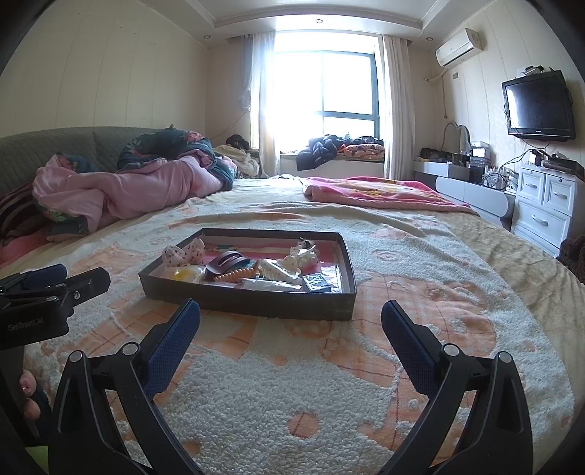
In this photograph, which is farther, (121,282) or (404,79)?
(404,79)

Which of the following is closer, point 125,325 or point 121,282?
point 125,325

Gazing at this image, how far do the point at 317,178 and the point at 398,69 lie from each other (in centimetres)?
221.3

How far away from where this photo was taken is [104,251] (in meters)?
0.448

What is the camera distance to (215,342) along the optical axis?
209mm

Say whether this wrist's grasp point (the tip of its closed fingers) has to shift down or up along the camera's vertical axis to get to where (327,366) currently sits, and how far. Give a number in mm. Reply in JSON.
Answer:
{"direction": "down", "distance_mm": 80}

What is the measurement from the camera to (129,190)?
2.386 feet

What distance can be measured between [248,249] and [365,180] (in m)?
1.457

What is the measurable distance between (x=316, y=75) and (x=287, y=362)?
3.827 m

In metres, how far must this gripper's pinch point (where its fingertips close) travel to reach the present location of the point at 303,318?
0.139

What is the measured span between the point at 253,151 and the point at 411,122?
2.101 metres

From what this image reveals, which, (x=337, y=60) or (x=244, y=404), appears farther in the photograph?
(x=337, y=60)

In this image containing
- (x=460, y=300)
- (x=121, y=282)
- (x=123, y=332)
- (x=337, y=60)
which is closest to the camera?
(x=123, y=332)

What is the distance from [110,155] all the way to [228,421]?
5.781 ft

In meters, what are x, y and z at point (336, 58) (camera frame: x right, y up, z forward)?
(0.753, 2.937, 2.697)

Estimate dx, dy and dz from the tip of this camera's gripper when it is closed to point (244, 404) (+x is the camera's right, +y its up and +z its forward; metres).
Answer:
(-0.037, -0.094, 0.011)

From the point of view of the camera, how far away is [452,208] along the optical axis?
0.771 meters

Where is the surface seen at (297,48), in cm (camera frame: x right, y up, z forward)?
(11.4, 309.2, 263.8)

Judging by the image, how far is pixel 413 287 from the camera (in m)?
0.305

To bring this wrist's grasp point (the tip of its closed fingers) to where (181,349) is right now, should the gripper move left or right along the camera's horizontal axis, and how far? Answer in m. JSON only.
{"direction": "left", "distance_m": 0.049}

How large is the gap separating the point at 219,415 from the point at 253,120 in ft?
9.755

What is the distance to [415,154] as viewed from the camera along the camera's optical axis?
252.9cm

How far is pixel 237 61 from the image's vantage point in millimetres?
2401

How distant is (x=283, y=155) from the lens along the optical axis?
2.841m

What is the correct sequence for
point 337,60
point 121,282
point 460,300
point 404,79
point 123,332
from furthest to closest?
1. point 337,60
2. point 404,79
3. point 121,282
4. point 460,300
5. point 123,332

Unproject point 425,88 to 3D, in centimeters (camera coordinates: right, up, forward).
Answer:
(188.5, 210.4, 216.6)

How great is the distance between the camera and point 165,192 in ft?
2.838
